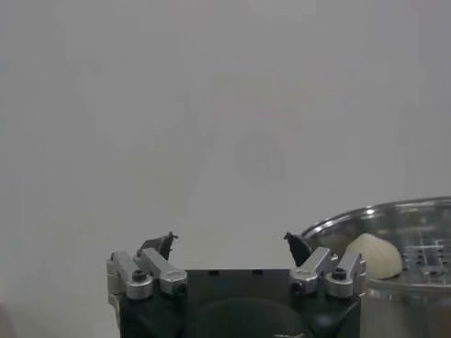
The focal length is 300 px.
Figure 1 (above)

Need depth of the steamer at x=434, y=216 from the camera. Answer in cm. ~45.3 cm
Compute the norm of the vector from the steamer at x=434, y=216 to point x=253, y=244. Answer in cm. ~36.8 cm
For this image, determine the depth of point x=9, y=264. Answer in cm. ~65.0 cm
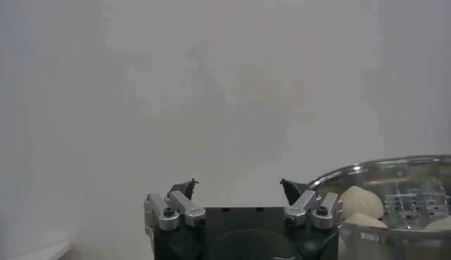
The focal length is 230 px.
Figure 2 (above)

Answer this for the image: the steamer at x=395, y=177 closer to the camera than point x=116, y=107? yes
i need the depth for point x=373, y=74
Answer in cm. ~69.1 cm
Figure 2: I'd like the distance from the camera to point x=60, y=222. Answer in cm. ~67.0 cm
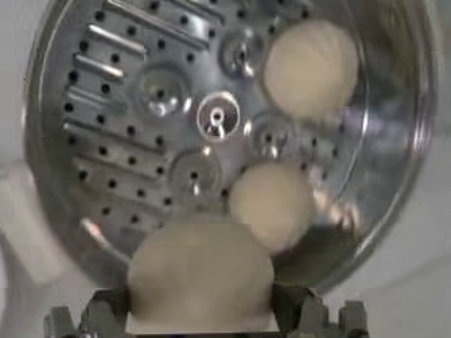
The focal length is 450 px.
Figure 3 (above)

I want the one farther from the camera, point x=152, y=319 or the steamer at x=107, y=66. the steamer at x=107, y=66
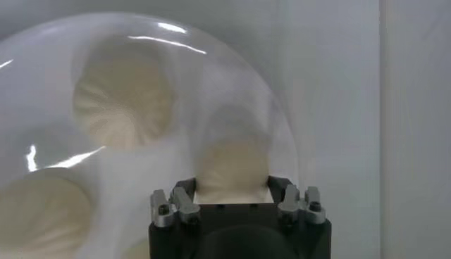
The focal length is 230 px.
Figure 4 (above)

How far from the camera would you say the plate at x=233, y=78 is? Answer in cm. ~23.1 cm
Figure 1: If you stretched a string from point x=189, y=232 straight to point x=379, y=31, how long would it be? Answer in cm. ~63.0 cm
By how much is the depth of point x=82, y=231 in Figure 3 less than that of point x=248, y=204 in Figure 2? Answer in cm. 36.4 cm
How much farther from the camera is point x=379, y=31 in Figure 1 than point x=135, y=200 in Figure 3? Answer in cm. 33.0 cm
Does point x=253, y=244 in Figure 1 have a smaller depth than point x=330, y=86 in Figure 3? no
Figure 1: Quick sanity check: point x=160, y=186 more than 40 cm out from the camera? yes
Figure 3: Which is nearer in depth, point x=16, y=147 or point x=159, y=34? point x=159, y=34
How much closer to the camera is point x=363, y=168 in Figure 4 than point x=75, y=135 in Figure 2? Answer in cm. 34.1 cm
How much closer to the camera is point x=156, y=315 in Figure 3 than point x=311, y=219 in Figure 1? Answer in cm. 49.4 cm
